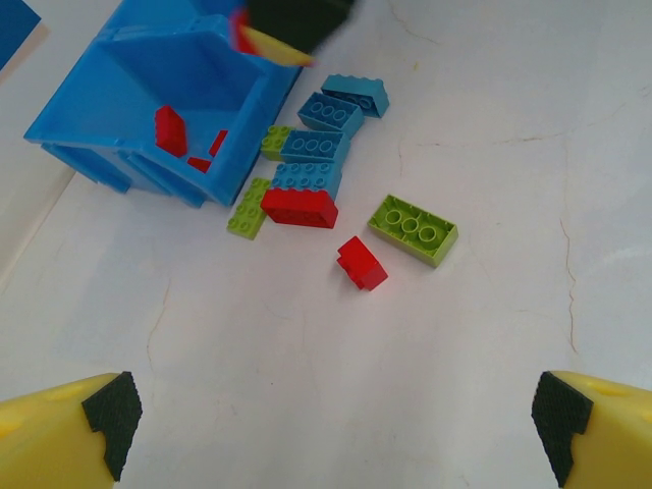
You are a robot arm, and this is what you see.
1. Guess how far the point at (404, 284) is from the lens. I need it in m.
0.314 metres
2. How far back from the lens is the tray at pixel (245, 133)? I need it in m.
0.395 metres
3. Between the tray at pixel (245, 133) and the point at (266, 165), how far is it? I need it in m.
0.045 metres
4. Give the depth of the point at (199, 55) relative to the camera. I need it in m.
0.419 metres
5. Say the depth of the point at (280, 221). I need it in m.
0.386 metres
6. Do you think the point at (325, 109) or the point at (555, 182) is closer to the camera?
The point at (555, 182)
